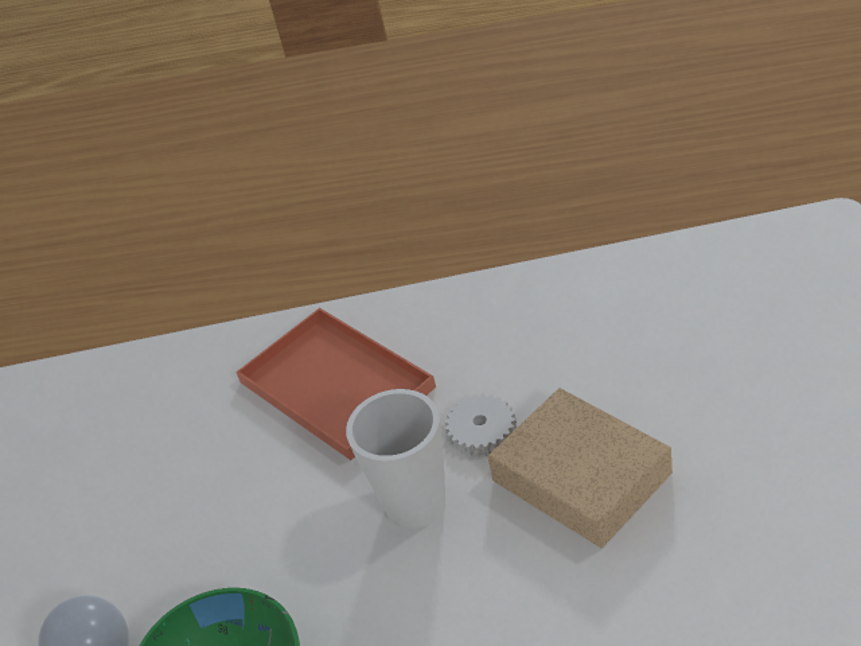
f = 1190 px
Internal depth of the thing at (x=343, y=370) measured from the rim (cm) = 0.8
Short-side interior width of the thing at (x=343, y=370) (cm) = 6.6
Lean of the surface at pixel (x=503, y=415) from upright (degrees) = 88
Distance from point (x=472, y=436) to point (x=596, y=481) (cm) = 8.3
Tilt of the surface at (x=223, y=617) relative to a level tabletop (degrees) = 53
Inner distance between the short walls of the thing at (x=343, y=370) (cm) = 10.0
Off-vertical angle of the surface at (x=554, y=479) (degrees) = 90
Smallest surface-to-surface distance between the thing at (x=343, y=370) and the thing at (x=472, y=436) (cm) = 2.5
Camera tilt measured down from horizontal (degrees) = 42
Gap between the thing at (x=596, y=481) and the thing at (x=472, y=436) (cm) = 1.0
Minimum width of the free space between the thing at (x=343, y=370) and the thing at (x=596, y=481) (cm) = 7.4
